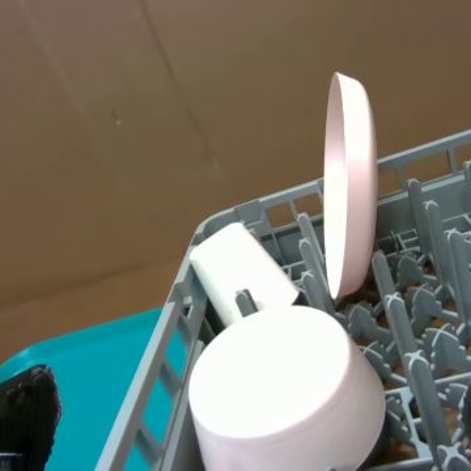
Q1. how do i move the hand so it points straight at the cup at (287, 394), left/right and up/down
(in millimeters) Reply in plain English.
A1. I'd say 14 mm to the right and 93 mm down.

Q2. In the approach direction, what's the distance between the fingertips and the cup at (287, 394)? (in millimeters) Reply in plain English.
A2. It's 91 mm.

